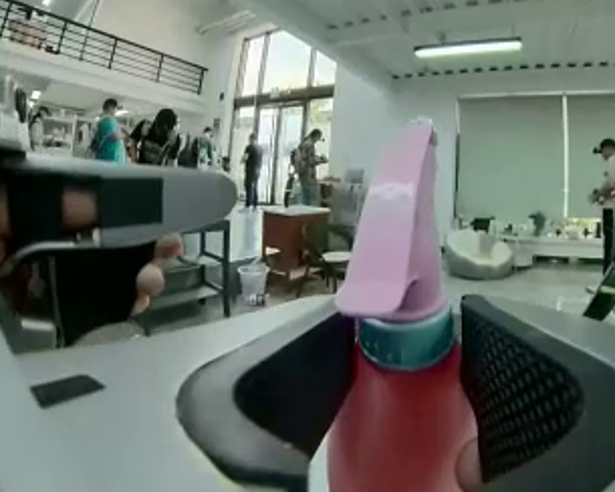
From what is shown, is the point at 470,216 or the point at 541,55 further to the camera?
the point at 470,216

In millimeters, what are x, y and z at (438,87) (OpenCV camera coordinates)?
(2051, -2528, 4146)

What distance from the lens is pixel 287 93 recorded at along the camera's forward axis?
5.96 metres

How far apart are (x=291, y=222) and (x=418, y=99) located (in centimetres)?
317.8

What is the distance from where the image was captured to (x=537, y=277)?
3.31 metres

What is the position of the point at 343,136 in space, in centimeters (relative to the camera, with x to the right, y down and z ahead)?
(61.6, -202.3, 545.5)

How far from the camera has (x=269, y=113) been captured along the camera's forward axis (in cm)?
637.9

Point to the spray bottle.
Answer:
(394, 452)

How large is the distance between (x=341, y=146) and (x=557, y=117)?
3.86 m

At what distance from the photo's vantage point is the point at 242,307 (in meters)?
2.86

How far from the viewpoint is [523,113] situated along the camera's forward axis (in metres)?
3.55

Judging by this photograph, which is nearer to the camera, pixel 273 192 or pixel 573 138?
pixel 573 138

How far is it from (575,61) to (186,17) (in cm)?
875.3

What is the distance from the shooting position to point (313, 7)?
2668 mm

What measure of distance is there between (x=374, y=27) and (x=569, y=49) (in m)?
2.65

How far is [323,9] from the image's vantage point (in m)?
2.69

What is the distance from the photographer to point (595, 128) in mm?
2907

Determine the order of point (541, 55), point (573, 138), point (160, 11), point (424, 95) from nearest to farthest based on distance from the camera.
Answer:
point (541, 55), point (573, 138), point (424, 95), point (160, 11)
